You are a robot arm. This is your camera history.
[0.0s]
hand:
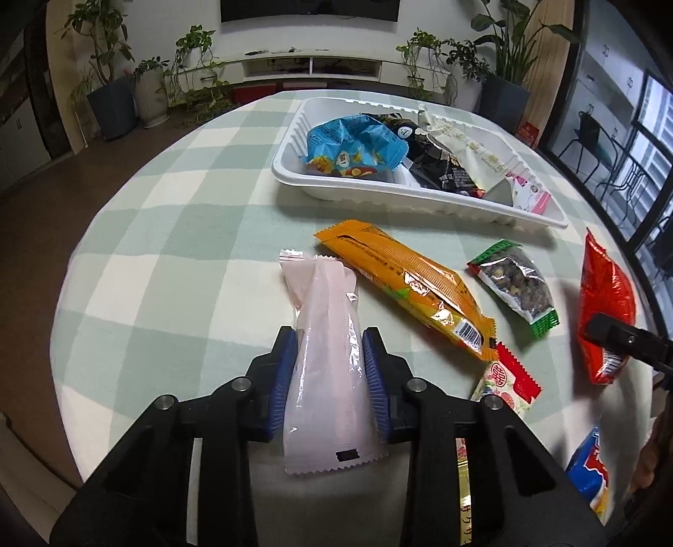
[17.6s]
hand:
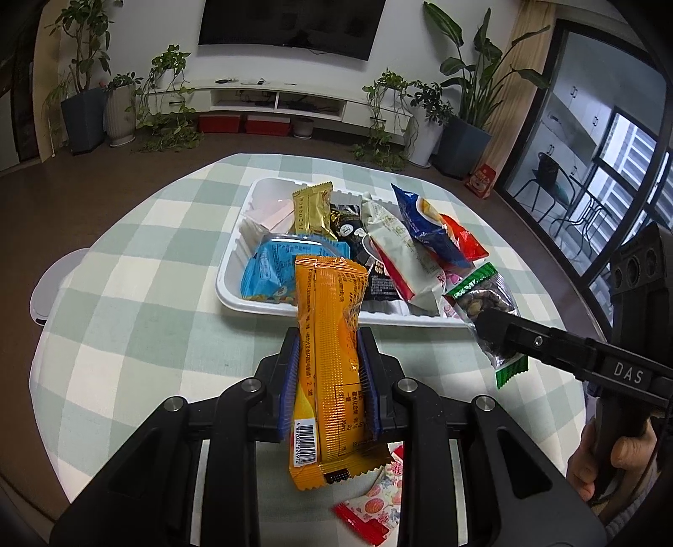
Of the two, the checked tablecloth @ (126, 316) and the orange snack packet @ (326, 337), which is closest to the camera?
The orange snack packet
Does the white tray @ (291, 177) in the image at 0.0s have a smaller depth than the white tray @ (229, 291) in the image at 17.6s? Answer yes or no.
Yes
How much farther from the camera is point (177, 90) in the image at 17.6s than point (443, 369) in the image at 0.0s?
113.1 cm
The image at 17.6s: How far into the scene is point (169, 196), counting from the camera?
29.3 cm
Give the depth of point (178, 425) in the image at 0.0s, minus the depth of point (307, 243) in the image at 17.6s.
-14.8 cm
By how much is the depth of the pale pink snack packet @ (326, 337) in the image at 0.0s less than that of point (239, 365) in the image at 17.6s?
6.5 cm
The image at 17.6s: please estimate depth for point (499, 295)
12.6 cm
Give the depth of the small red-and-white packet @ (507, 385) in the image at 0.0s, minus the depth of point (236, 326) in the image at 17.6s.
-9.9 cm
